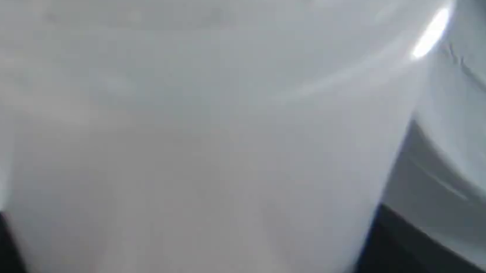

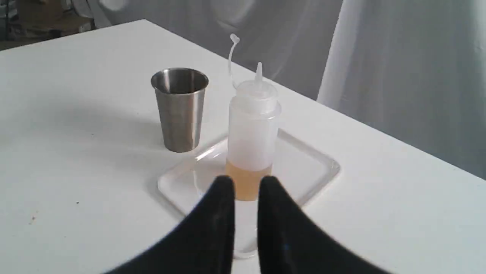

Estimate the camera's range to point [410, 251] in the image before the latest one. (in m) 0.091
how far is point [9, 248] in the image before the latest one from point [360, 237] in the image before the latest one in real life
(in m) 0.066
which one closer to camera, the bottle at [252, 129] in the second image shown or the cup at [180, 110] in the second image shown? bottle
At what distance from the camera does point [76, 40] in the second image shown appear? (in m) 0.900
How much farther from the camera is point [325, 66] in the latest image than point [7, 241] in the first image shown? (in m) 1.334
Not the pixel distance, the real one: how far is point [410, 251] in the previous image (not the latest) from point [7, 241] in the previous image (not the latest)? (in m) 0.068
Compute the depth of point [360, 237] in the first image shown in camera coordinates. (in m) 0.107
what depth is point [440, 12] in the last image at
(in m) 1.073
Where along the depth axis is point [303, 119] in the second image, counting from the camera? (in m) 0.717
